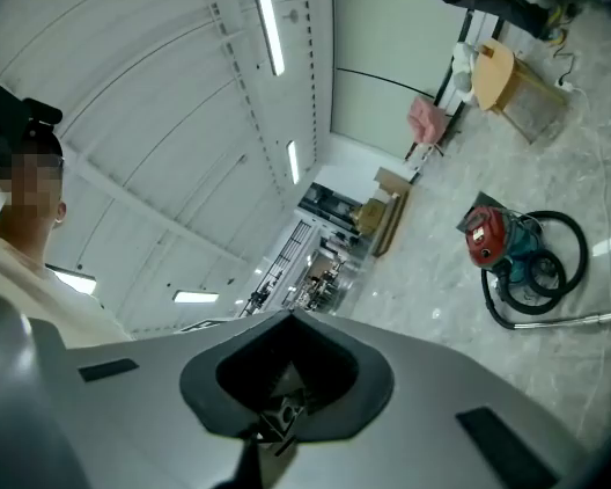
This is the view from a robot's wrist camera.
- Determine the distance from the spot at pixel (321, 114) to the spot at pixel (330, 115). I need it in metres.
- The spot at pixel (321, 114) and the spot at pixel (330, 115) sit about 0.2 meters from each other.
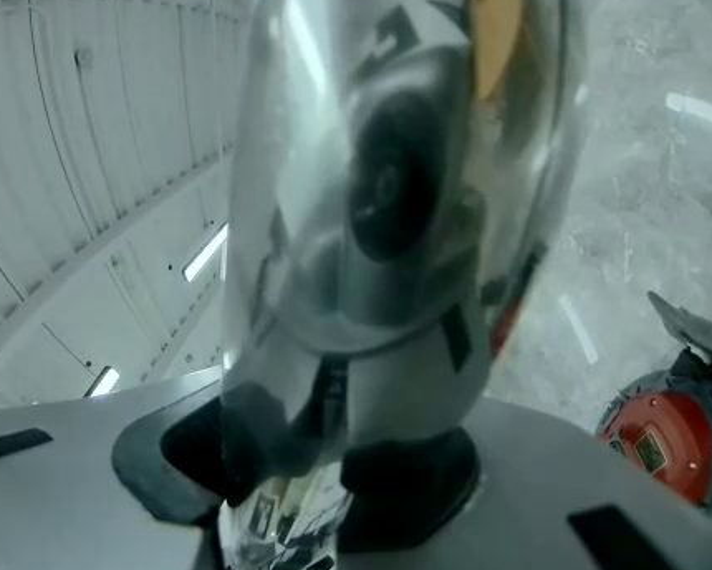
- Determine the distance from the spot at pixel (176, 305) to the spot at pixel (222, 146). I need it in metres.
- The spot at pixel (176, 305) and the spot at pixel (222, 146) sit about 2.2 meters from each other.
